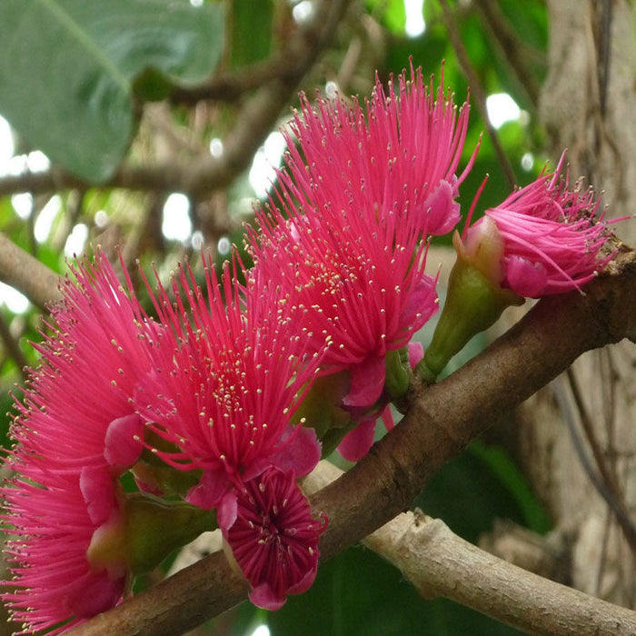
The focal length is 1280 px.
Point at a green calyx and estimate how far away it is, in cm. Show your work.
Position in the image: (466, 305)
Edge pixels: (428, 382), (495, 238)
Span in pixels = √((495 - 428)² + (382 - 238)²) = 159 px
True span ≈ 2.4 cm
Depth = focal length × true span / span in pixels = 1280 × 2.4 / 159 = 19.3 cm
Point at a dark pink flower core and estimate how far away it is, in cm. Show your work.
Position in the image: (274, 537)
Edge pixels: (269, 470), (280, 606)
Span in pixels = √((280 - 269)² + (606 - 470)²) = 136 px
True span ≈ 1.9 cm
Depth = focal length × true span / span in pixels = 1280 × 1.9 / 136 = 17.9 cm
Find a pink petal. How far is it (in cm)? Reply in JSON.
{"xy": [94, 594], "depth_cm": 18.5}
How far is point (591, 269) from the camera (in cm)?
18.4
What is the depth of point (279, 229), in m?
0.199
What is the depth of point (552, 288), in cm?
18.6
